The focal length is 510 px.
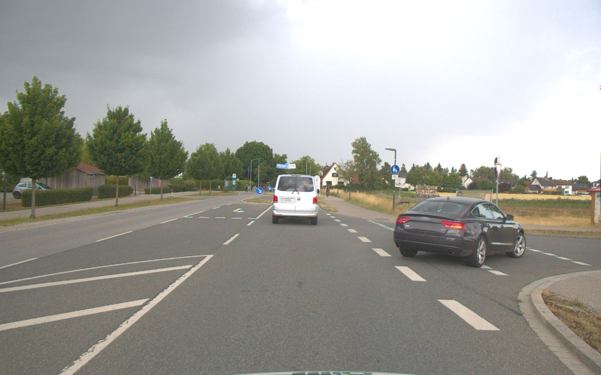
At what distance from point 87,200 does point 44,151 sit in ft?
74.2

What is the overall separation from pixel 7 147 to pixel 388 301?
23135 millimetres

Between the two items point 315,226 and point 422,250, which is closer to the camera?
point 422,250

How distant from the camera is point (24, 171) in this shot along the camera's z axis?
2490 centimetres

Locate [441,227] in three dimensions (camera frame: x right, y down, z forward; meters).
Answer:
(2.70, 0.80, 10.03)

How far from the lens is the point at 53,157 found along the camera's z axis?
82.3 feet

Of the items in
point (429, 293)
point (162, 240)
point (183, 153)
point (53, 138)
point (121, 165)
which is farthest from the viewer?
point (183, 153)

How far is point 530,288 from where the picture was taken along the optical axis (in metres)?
8.35

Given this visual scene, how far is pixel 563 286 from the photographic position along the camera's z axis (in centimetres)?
870

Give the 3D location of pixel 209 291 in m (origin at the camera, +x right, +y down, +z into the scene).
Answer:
(-1.36, 1.46, 7.20)

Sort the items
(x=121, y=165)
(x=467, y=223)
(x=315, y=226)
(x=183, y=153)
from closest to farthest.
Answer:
(x=467, y=223), (x=315, y=226), (x=121, y=165), (x=183, y=153)

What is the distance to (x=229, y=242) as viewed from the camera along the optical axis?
13.5 m

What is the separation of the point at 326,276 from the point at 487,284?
2699 millimetres

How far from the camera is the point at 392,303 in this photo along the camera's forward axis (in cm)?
678

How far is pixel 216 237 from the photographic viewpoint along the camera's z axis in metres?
14.5

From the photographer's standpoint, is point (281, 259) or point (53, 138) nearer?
point (281, 259)

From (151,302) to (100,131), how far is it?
33.3 metres

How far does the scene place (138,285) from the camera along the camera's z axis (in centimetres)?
756

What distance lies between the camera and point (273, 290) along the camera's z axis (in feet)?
24.1

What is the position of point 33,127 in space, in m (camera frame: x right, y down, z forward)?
(-13.69, -2.71, 25.40)

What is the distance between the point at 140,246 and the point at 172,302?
5.99 meters

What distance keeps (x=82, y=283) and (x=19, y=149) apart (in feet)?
64.4

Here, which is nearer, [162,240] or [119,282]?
[119,282]
